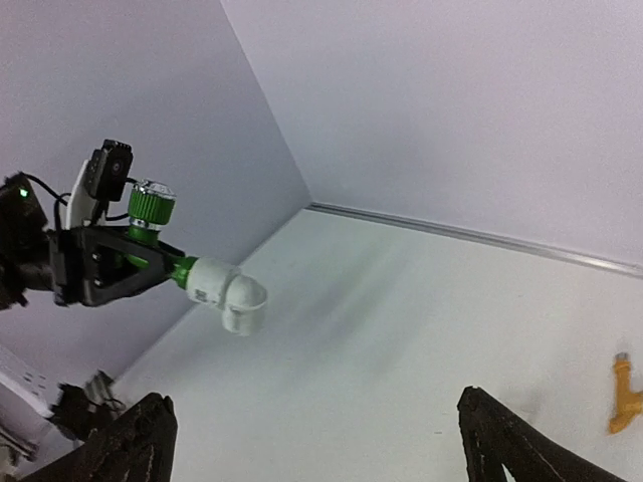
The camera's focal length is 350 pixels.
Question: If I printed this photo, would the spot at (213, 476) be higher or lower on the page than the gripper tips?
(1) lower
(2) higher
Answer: (1) lower

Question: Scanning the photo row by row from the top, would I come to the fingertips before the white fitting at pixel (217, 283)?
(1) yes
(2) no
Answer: (2) no

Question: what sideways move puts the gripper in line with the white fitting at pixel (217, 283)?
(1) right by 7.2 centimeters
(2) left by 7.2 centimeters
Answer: (2) left by 7.2 centimeters

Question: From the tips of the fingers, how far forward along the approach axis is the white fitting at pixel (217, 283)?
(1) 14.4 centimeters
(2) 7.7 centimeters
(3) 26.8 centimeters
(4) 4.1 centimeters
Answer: (1) 14.4 centimeters

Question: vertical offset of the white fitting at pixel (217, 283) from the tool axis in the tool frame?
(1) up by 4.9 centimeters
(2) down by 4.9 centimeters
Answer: (2) down by 4.9 centimeters

